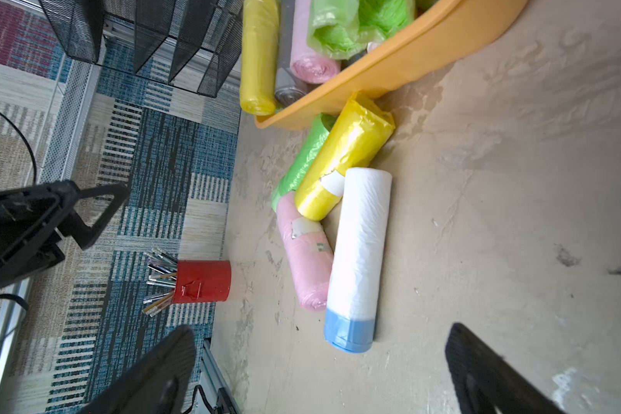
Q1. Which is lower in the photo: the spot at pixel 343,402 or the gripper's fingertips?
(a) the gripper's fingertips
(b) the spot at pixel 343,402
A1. b

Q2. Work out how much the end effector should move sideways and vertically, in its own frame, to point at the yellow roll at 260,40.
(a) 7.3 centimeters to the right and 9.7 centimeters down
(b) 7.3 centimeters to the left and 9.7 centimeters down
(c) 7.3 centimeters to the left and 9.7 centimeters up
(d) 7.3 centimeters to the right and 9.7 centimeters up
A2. c

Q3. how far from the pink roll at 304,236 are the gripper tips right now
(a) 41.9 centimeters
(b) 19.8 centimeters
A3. b

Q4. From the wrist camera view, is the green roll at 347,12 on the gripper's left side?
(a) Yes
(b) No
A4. b

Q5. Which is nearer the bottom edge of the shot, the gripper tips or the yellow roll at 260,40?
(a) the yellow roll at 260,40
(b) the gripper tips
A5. b

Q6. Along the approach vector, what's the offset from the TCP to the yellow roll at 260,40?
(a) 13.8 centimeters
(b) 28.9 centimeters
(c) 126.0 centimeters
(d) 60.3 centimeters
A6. b

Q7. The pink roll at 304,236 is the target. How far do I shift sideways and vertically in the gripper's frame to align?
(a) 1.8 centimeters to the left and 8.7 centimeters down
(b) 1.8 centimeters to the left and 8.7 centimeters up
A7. a

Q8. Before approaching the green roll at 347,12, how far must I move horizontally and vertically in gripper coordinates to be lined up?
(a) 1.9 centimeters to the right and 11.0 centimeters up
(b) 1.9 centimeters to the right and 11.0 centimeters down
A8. a

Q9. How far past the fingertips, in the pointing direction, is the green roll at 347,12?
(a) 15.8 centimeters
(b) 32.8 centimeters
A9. a

